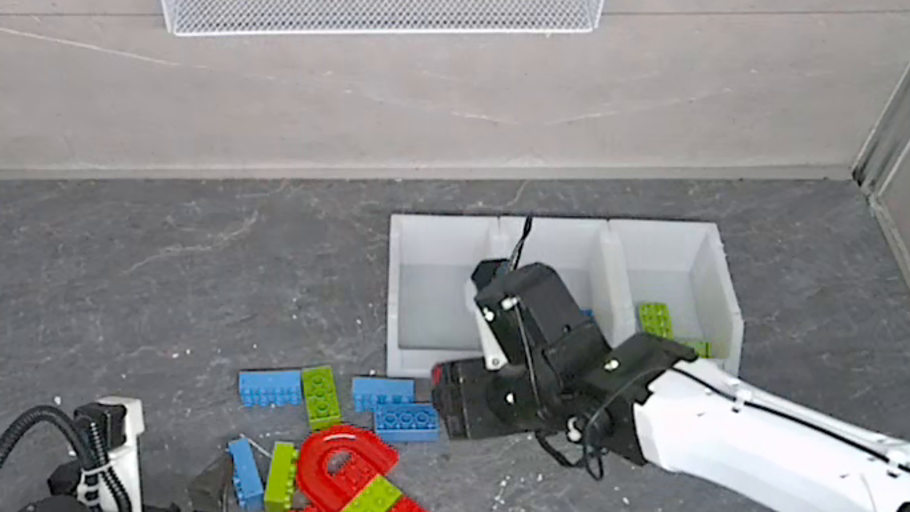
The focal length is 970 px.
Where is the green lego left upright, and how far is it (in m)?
(281, 482), 0.938 m
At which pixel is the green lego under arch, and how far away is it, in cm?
(369, 508), 93.0 cm
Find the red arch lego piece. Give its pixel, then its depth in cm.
(335, 466), 97.3 cm
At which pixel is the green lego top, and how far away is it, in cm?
(320, 384), 101.7 cm
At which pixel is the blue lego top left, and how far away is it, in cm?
(261, 387), 100.6 cm
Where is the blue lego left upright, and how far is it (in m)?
(251, 487), 0.932 m
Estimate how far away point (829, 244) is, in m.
1.18
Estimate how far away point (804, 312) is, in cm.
110.6
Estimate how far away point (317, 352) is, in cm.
106.7
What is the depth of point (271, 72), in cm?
116.1
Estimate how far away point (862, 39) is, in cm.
112.3
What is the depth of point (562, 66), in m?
1.14
